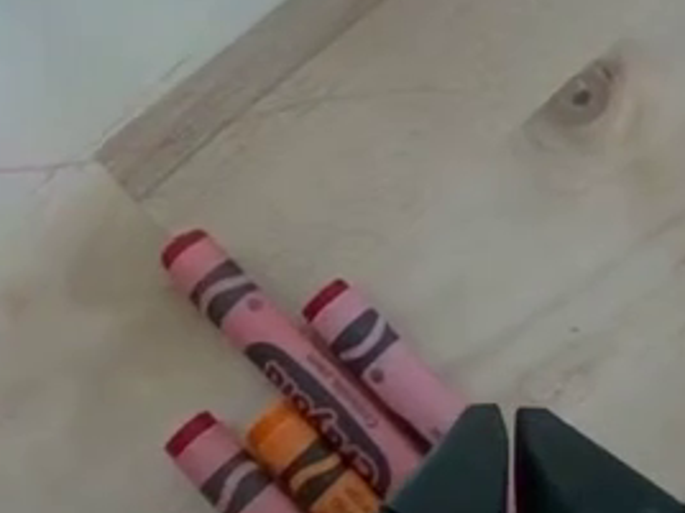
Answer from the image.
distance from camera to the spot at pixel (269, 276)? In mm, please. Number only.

133

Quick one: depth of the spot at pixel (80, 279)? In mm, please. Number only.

134

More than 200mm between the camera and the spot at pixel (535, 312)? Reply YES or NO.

NO.

